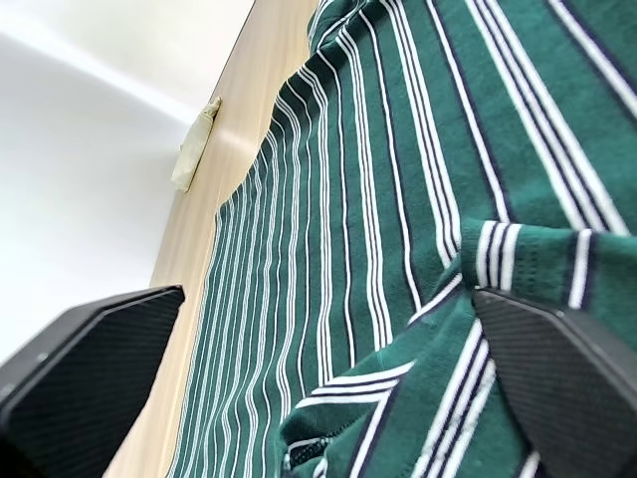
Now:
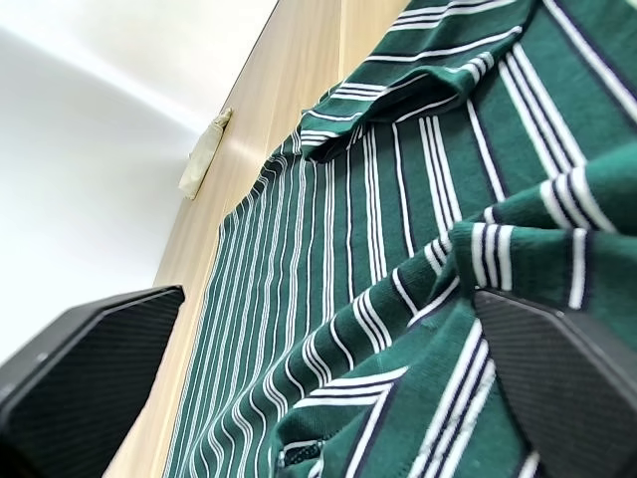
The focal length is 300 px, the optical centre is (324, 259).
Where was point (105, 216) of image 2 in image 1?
[98, 211]
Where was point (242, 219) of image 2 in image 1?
[237, 206]
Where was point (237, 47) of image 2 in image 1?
[224, 35]
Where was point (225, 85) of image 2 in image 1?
[213, 74]
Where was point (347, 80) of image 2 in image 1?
moved
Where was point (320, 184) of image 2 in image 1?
[315, 166]
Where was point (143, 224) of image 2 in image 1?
[138, 218]
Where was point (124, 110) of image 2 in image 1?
[113, 103]
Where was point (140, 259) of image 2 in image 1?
[136, 253]
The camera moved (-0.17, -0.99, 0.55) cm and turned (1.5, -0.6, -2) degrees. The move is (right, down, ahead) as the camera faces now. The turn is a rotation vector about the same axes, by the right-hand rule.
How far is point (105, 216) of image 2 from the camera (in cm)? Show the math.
In image 1: (98, 211)
Lens distortion: small
Without the rotation = (98, 211) rotated by (-1.5, 0.6, 2) degrees = (105, 212)
Disparity in y = 212 - 216 = -4 px, too small to triangulate
Estimated depth ≈ 70.1 cm
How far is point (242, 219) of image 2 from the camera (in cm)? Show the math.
In image 1: (237, 206)
Lens distortion: small
Without the rotation = (237, 206) rotated by (-1.5, 0.6, 2) degrees = (243, 211)
Disparity in y = 211 - 219 = -8 px, too small to triangulate
Estimated depth ≈ 36.7 cm
